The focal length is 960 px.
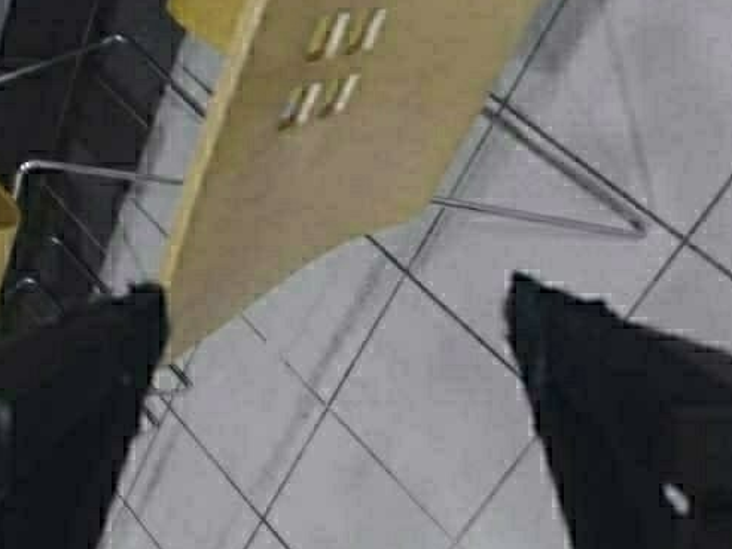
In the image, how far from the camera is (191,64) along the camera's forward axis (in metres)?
1.603

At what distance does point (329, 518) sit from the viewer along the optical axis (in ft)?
5.258

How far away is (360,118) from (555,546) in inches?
37.63

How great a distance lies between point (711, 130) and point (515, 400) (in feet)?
1.566

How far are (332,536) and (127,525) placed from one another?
1.736 feet

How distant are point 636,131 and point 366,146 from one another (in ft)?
1.988

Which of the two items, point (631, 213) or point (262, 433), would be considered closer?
point (631, 213)

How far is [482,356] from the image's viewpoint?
1369mm

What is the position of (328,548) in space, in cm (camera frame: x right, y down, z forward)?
(-6.3, 45.7, 161.4)

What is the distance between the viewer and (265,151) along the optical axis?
0.483 m

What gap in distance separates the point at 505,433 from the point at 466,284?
0.221 meters

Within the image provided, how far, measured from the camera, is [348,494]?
1567 mm

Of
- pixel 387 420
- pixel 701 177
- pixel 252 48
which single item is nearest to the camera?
pixel 252 48

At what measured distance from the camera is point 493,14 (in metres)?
0.639

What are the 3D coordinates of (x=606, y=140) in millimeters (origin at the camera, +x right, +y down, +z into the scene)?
(287, -160, 1142)

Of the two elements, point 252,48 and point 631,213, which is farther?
point 631,213

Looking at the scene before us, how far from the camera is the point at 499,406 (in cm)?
137.1

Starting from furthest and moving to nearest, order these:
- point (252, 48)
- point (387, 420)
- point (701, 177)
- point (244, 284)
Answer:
point (387, 420)
point (701, 177)
point (244, 284)
point (252, 48)

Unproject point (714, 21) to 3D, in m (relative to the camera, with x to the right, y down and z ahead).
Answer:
(0.381, -0.277, 1.040)

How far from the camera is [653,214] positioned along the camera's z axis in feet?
3.678

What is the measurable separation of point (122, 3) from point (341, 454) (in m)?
0.869

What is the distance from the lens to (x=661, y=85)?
1.089 meters

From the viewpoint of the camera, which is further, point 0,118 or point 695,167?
point 0,118
